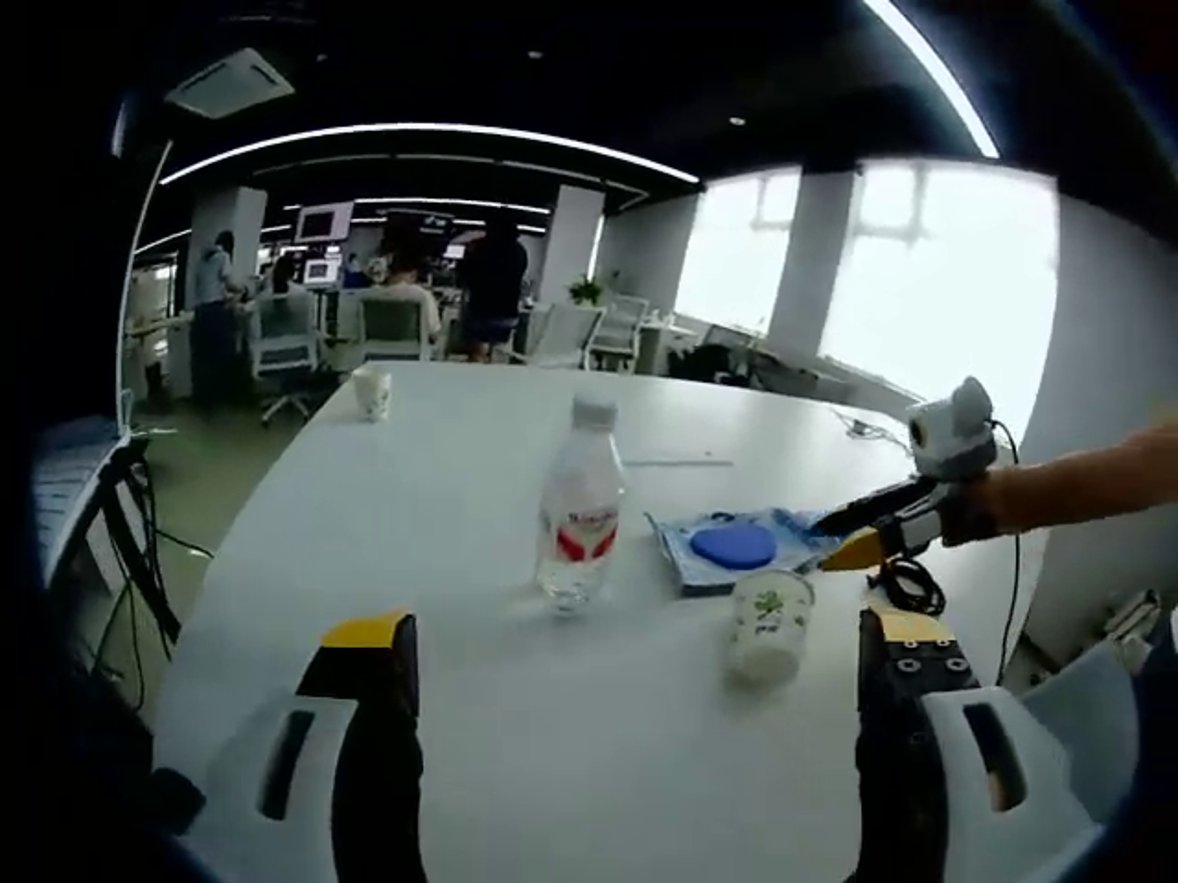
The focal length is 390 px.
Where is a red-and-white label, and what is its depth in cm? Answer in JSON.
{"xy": [584, 538], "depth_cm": 26.5}
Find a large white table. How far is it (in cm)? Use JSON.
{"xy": [461, 460], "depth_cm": 50.0}
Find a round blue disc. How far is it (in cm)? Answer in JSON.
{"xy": [735, 545], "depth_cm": 41.7}
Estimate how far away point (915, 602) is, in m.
0.351
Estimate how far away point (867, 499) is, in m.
0.308
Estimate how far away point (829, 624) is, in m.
0.329
